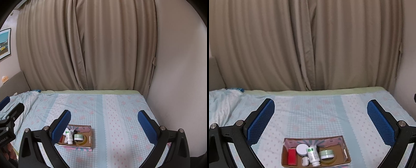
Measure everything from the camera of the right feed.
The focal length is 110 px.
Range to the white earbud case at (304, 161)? Roughly 446 mm
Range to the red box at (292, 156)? Roughly 499 mm
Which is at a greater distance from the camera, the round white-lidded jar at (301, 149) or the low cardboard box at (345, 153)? The round white-lidded jar
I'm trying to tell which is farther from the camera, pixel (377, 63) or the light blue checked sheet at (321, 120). Pixel (377, 63)
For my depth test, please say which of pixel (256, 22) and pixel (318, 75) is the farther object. Pixel (318, 75)
